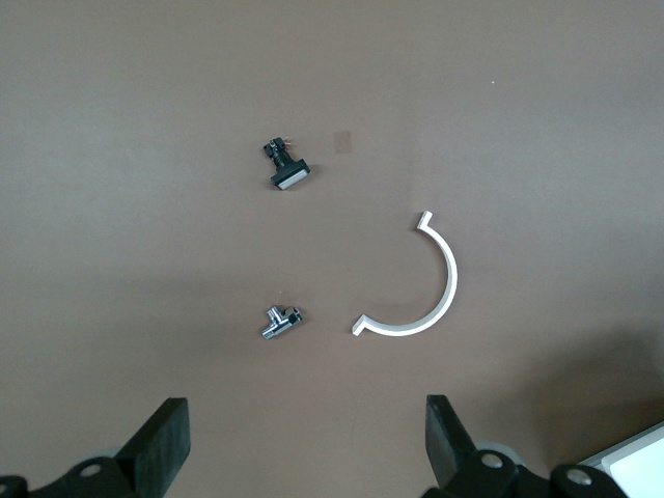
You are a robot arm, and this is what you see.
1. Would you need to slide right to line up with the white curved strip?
Yep.
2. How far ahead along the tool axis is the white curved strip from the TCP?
0.388 m.
